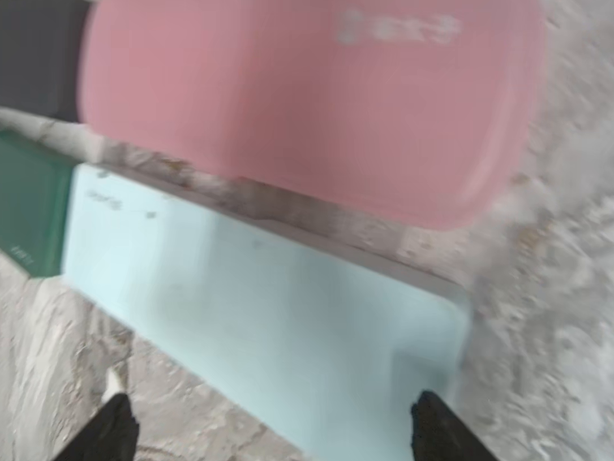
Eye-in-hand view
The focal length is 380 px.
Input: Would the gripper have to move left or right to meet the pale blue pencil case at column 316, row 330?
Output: right
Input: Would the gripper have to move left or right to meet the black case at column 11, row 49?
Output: left
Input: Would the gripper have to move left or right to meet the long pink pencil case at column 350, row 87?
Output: right
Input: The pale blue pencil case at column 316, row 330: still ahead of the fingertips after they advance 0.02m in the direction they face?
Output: yes
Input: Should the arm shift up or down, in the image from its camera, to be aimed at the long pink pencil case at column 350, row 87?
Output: up
